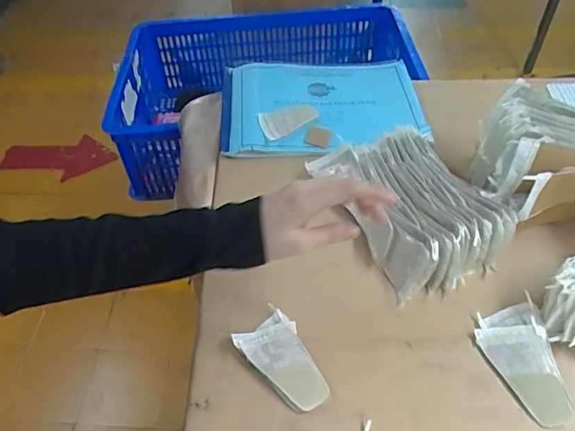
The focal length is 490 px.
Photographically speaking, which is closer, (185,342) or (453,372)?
(453,372)

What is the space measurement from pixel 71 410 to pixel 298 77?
3.107ft

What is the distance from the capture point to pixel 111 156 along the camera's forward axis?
1605 millimetres

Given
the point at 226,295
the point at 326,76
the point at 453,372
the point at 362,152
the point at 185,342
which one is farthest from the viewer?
the point at 185,342

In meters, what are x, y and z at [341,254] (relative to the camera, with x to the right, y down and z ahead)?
(0.060, 0.043, 0.546)

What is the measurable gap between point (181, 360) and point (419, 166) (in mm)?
854

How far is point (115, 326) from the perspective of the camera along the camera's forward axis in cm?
125.6

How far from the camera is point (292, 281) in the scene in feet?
1.753

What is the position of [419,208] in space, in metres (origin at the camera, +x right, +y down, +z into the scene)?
(0.150, -0.008, 0.560)

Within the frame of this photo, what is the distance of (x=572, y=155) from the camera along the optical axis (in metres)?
0.530

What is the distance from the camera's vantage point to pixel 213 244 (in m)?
0.418

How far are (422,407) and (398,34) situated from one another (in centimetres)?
84.1

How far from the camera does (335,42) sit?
3.524 ft

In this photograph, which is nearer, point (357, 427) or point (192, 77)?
point (357, 427)

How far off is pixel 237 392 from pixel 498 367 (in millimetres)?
246

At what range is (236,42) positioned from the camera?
3.422 ft

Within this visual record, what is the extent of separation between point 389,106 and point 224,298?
1.196ft

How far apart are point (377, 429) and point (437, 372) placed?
82 millimetres

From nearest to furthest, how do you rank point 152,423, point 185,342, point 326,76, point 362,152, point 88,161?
point 362,152
point 326,76
point 152,423
point 185,342
point 88,161

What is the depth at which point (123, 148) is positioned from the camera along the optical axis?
2.868 ft

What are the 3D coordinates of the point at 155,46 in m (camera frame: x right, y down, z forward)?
(-0.289, -0.369, 1.050)

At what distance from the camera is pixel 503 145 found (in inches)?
22.01

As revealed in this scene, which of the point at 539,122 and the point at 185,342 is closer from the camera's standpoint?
the point at 539,122
